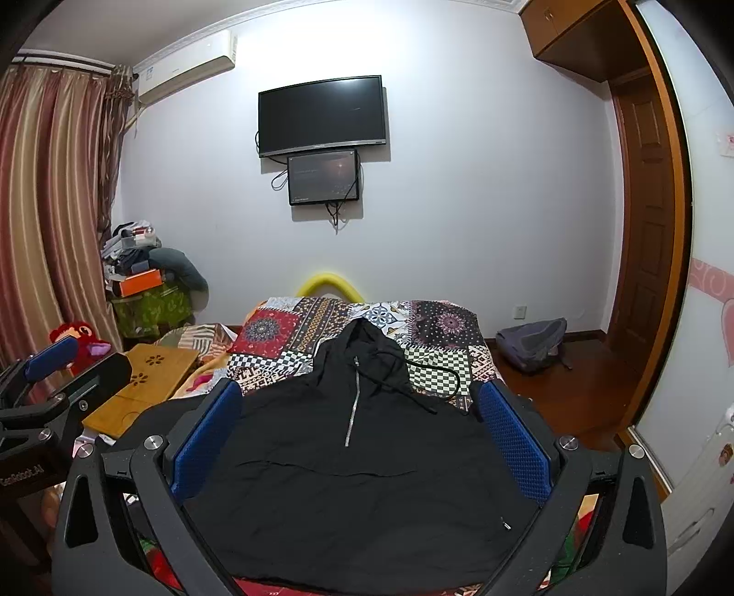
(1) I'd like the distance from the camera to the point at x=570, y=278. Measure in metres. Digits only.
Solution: 1.53
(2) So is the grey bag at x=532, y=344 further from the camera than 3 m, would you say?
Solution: Nope
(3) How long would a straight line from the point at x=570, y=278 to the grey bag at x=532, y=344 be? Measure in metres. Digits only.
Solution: 0.64
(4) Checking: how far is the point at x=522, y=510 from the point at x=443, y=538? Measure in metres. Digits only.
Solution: 0.11
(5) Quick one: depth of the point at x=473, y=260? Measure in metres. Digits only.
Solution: 1.56
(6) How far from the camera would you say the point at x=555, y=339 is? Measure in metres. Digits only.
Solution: 1.35
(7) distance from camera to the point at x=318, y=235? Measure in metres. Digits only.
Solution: 1.58
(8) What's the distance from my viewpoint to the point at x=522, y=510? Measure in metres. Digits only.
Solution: 0.25
